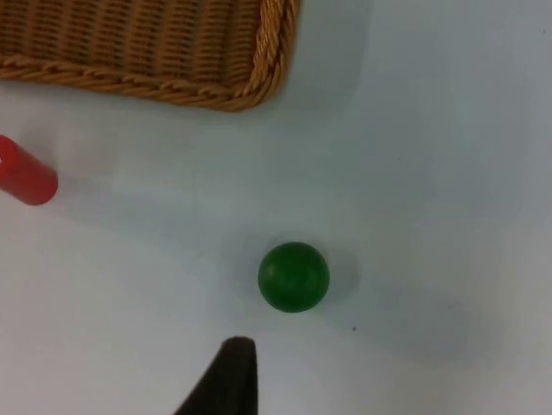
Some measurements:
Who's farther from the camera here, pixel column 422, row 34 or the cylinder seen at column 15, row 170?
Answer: pixel column 422, row 34
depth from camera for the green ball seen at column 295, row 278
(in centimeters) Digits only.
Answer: 34.9
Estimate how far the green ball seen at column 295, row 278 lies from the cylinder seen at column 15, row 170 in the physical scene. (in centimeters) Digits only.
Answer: 18.0
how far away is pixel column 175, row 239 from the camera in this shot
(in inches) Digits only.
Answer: 15.7
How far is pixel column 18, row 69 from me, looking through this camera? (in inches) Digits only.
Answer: 14.9
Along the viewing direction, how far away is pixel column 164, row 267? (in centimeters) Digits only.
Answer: 39.2
